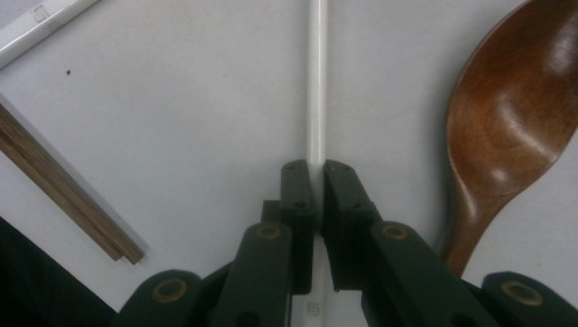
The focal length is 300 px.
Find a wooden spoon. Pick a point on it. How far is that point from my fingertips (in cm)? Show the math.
Where the fingertips would meet: at (312, 181), depth ≈ 11.2 cm
Wooden spoon: at (513, 119), depth ≈ 10.1 cm
Ahead = object depth − fingertip depth = 10.1 − 11.2 = -1.1 cm
Right of the fingertips ≈ 6.8 cm
Down from the fingertips ≈ -2.2 cm
Total distance = √(ahead² + right² + down²) = √((-1.1)² + 6.8² + (-2.2)²) = 7.2 cm
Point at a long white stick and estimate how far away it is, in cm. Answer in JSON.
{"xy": [319, 71], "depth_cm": 10.6}
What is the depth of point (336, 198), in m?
0.075
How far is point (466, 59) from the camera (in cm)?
10.5
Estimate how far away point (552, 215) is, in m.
0.110
